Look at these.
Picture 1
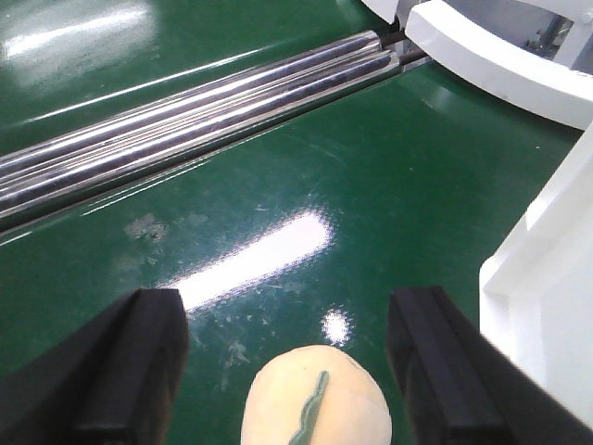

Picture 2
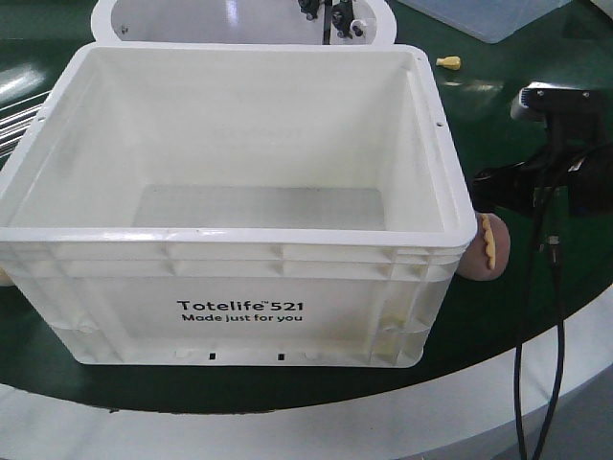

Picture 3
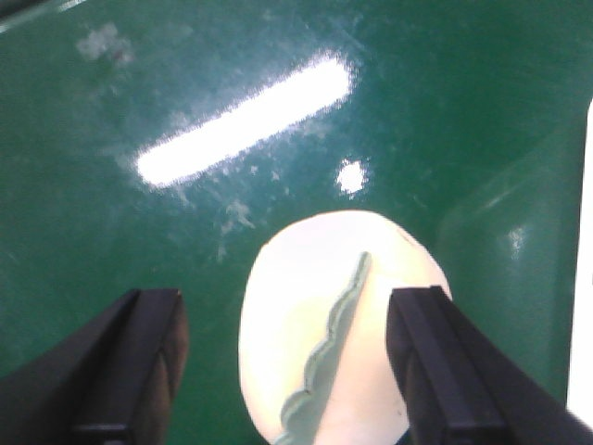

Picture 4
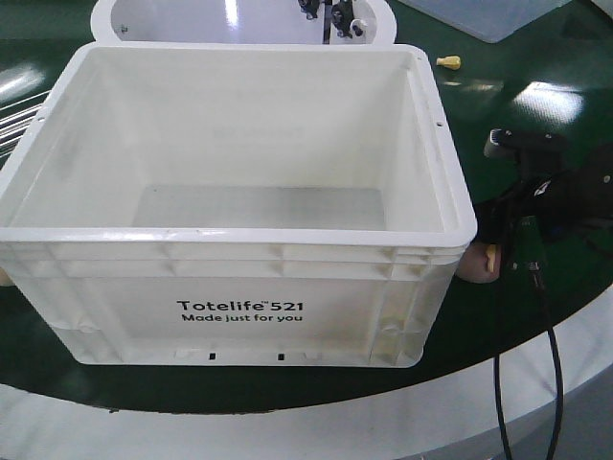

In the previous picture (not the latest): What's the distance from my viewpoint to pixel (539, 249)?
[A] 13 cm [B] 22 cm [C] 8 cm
B
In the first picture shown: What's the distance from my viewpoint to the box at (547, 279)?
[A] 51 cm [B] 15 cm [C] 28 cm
C
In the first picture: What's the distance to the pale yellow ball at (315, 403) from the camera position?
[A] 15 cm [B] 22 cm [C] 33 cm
B
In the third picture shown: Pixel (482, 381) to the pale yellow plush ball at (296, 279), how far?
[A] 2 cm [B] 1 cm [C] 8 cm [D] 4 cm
C
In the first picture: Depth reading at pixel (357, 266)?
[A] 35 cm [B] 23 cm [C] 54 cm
A
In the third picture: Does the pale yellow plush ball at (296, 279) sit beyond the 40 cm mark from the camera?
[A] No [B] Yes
A
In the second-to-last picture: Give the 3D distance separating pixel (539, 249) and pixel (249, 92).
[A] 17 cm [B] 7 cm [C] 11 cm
A
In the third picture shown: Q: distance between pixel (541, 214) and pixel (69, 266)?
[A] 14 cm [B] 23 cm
B
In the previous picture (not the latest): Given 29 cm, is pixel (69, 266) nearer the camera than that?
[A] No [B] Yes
B
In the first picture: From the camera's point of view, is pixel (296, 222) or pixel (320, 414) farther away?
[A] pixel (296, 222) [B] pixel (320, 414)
A
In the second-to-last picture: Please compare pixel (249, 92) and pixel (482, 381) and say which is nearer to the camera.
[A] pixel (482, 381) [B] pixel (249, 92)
A
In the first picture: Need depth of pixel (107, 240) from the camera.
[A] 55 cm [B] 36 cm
B
